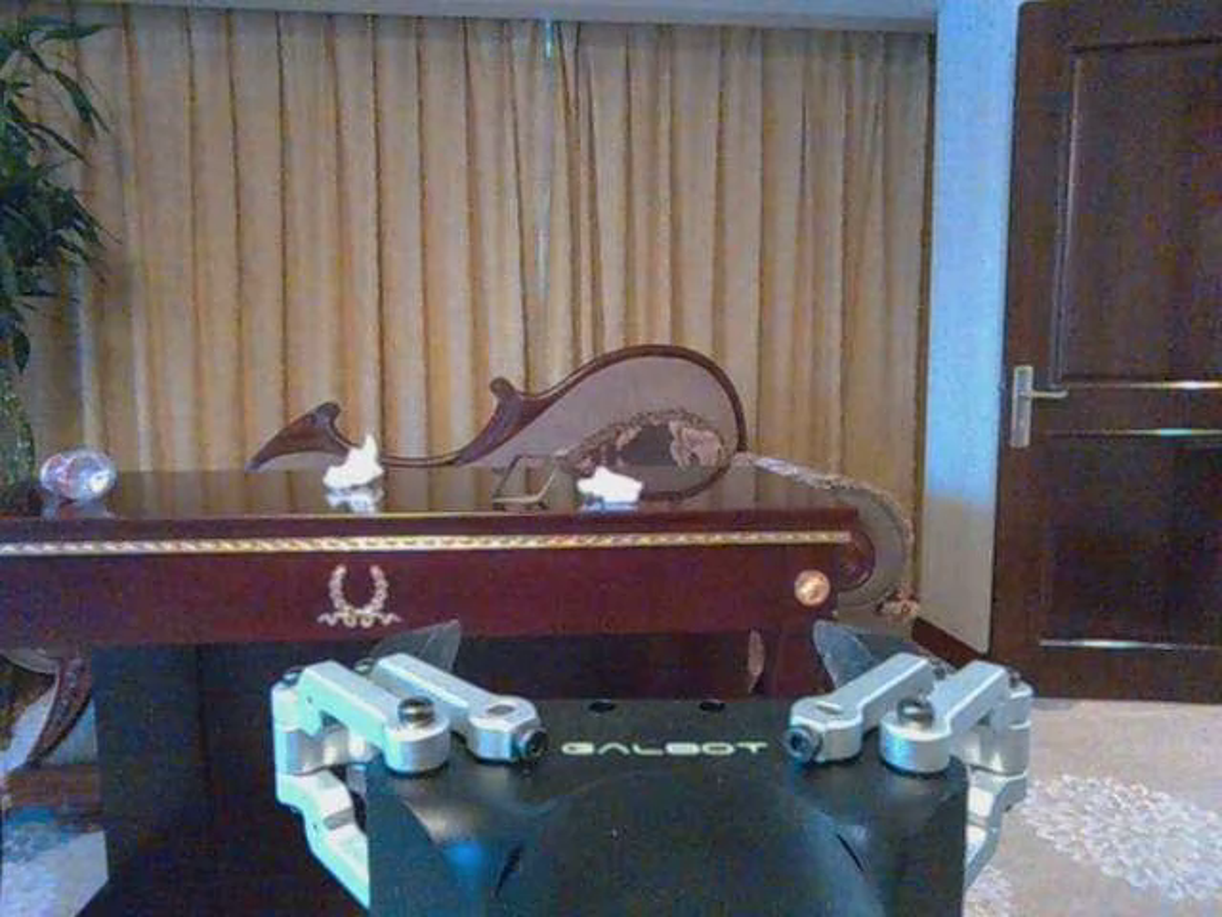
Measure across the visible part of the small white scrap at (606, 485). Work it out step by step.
Real size ≈ 7.3 cm
Edges: (585, 477), (637, 498)
Size in the image = √((637 - 585)² + (498 - 477)²) = 56 px
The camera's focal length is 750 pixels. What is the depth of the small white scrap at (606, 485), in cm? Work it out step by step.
Depth = focal length × real size / size in the image = 750 × 7.3 / 56 = 97.8 cm
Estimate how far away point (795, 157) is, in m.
3.010
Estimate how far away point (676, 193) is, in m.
2.987
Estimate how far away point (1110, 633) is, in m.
2.227
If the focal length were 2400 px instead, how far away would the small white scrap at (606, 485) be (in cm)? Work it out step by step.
Depth = focal length × real size / size in the image = 2400 × 7.3 / 56 = 312.9 cm
